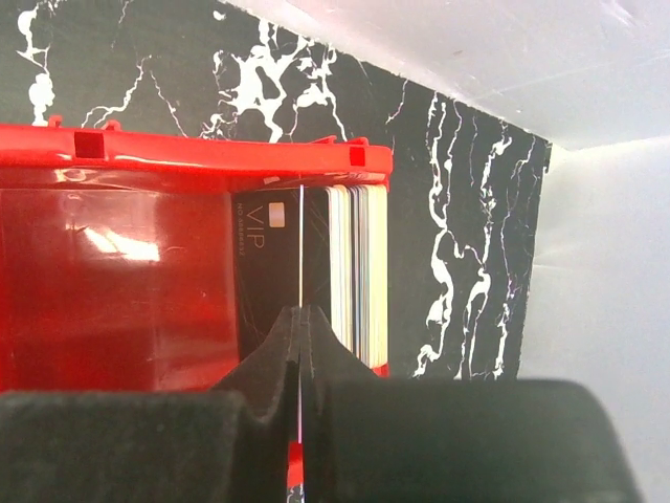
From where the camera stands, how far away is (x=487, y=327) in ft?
1.130

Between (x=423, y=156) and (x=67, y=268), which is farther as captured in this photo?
(x=423, y=156)

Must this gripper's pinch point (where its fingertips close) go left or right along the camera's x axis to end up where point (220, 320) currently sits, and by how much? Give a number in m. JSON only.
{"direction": "left", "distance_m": 0.043}

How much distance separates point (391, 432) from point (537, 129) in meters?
0.371

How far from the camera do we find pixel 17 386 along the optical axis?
164 mm

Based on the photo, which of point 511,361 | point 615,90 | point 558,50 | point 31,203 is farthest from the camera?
point 511,361

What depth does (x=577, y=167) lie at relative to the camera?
387 millimetres

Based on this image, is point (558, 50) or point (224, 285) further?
point (558, 50)

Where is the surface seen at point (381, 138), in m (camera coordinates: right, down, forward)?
(0.027, -0.067, 0.274)

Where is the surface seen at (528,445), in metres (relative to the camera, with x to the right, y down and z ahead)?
(0.013, 0.013, 0.032)

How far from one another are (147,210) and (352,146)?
92 millimetres

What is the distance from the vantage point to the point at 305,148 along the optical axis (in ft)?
0.507

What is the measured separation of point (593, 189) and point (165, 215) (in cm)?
33.5

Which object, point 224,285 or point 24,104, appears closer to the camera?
point 24,104

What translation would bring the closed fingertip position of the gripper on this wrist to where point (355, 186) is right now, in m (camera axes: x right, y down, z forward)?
(0.018, -0.045, 0.023)

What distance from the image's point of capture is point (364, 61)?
0.263m

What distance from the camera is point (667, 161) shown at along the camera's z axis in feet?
1.100

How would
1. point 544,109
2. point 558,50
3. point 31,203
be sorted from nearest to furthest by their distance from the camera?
point 31,203 < point 558,50 < point 544,109

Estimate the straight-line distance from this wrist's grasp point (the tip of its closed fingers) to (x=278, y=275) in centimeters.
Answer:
4.0

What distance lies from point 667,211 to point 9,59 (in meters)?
0.397

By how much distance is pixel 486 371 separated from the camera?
0.347 metres

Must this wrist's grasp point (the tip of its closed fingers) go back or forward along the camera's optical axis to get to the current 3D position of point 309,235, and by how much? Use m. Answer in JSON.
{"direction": "forward", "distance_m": 0.022}

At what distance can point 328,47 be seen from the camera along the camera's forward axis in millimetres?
248

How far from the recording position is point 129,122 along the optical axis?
7.52 inches

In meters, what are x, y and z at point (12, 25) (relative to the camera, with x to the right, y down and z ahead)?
(-0.123, -0.086, 0.165)

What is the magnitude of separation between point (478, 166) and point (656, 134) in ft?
0.436

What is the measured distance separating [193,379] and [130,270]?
58mm
